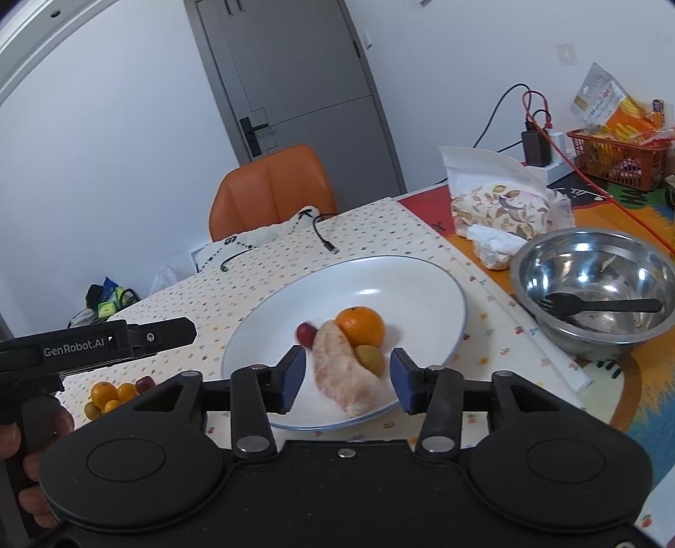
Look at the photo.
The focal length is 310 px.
* **the small red fruit at (305, 332) to the spot at (257, 15) dist:** 188.2 cm
* **the tissue pack at (501, 210) compared to the green kiwi at (369, 358), nearer:** the green kiwi
* **more distant of the steel bowl at (591, 295) / the white plate at (414, 287):** the white plate
* **the pale peeled fruit wedge at (346, 371) range from camera:** 20.8 cm
* **the small red fruit at (305, 332) camera depth:** 27.4 cm
